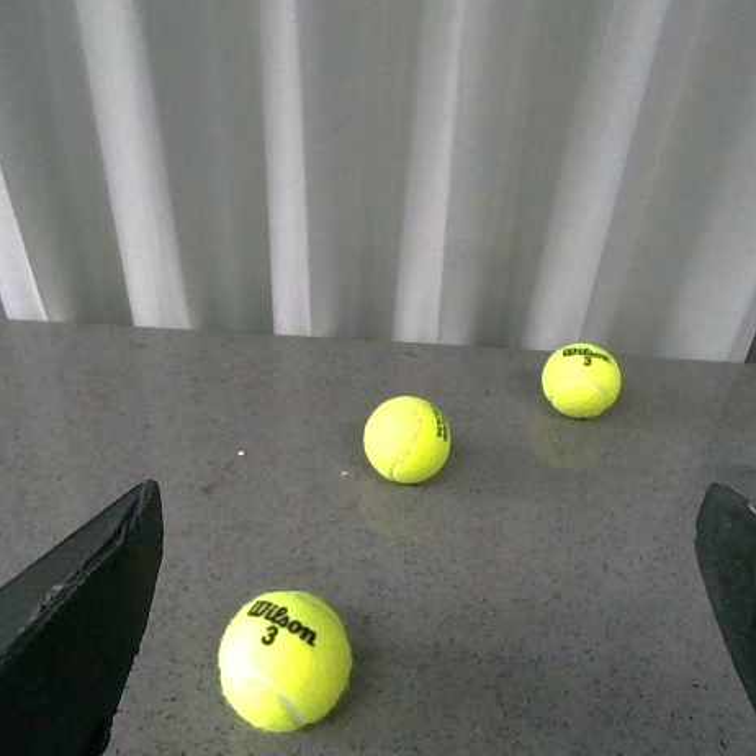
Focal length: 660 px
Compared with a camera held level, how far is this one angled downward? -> around 31 degrees
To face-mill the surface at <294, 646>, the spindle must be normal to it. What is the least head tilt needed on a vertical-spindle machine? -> around 31 degrees
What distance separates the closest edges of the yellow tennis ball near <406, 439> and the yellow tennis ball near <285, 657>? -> around 0.154 metres
